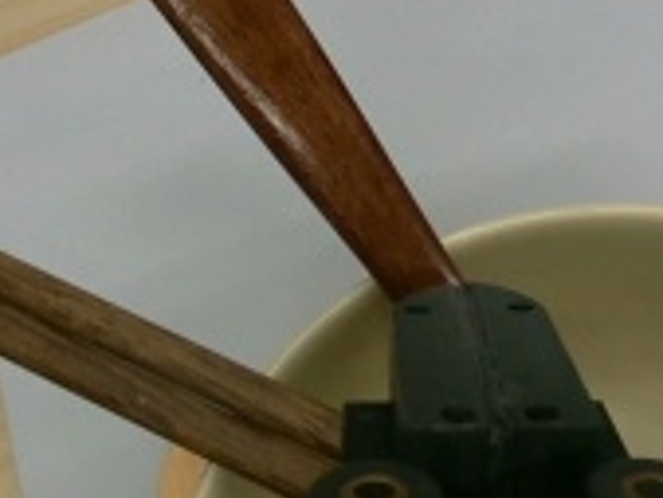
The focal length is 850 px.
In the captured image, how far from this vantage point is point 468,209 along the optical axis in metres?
0.200

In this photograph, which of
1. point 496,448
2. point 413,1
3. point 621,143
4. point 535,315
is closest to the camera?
point 496,448

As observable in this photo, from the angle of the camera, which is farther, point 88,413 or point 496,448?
point 88,413

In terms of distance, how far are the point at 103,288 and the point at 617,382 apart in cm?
12.7

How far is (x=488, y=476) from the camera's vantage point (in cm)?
7.6

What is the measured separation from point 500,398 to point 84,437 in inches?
5.75

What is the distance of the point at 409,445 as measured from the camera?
7.6 centimetres

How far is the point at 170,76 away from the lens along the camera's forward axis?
0.233 meters

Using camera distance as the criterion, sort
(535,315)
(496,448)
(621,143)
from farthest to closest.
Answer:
(621,143)
(535,315)
(496,448)

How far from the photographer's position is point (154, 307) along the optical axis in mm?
210

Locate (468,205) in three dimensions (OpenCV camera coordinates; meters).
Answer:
(0.033, -0.010, 0.201)

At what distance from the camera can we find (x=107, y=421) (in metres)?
0.203

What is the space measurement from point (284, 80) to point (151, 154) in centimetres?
11.8

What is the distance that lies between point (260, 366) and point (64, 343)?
0.335ft

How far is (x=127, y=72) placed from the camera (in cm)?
23.7

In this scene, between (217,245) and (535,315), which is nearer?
(535,315)

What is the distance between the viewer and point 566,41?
0.688ft

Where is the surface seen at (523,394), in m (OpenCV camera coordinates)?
(0.019, 0.014, 0.081)

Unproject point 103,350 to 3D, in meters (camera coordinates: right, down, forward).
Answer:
(-0.026, 0.012, 0.099)

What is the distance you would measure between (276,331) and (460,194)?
5.4 centimetres

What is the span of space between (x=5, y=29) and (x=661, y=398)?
0.749 feet

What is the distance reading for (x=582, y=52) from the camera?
0.681 ft
